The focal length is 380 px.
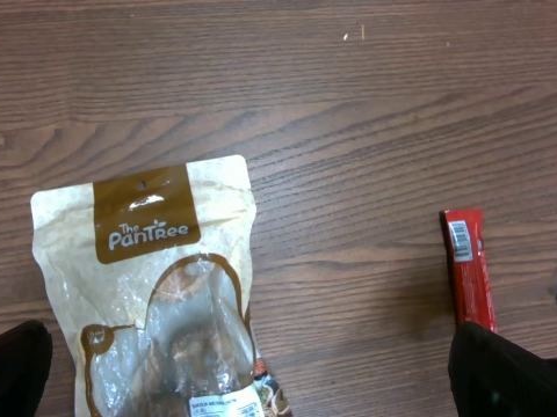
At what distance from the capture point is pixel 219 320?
26.3cm

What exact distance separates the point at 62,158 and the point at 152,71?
0.311 feet

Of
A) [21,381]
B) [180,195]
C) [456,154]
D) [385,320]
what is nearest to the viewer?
[21,381]

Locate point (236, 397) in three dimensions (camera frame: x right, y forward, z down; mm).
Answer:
(-29, 251, 128)

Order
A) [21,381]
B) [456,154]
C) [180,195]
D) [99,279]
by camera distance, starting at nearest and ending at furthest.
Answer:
[21,381]
[99,279]
[180,195]
[456,154]

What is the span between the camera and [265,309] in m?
0.290

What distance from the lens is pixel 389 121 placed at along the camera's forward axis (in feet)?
1.076

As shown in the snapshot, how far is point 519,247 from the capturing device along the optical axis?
0.348 meters

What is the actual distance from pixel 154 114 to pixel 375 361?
0.261 m

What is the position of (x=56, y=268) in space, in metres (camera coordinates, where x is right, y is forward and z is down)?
(-0.151, 0.242, 0.041)

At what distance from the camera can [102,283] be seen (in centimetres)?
24.0

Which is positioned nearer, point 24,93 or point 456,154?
point 24,93

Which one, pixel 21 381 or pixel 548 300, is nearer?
pixel 21 381

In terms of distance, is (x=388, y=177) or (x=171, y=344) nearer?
(x=171, y=344)

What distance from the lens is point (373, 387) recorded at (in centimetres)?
30.6

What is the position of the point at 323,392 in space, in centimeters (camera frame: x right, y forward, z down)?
(3.4, 29.6, 14.3)

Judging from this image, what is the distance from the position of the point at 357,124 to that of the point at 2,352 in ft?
0.967

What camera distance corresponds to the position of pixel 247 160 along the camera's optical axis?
0.296m

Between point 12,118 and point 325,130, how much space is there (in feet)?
0.782

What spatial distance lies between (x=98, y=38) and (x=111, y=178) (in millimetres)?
109

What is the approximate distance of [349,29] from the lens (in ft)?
1.072

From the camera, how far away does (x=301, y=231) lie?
30.2 centimetres

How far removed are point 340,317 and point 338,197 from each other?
9.6cm
